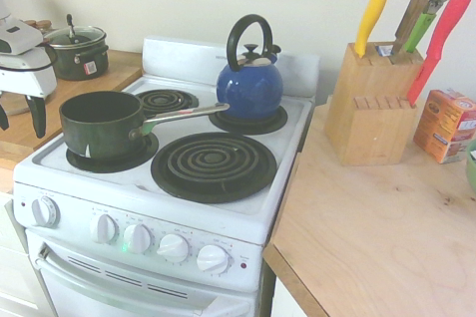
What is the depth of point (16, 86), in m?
0.652
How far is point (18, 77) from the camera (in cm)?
63.9
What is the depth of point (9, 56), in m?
0.606
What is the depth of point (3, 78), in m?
0.652
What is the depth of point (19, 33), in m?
0.606
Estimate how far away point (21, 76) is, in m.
0.635
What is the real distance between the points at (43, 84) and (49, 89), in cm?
1.5
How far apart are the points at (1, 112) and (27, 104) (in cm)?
9.4
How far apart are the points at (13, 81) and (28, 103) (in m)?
0.045
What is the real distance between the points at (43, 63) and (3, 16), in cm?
9.0
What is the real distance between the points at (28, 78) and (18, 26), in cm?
8.3
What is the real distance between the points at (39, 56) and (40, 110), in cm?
11.0
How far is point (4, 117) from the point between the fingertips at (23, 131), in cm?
4.6
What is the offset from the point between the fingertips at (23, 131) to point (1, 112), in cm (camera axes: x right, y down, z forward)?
-3.8, -3.6, -0.8
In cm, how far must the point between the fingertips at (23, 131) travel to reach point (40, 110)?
7.8
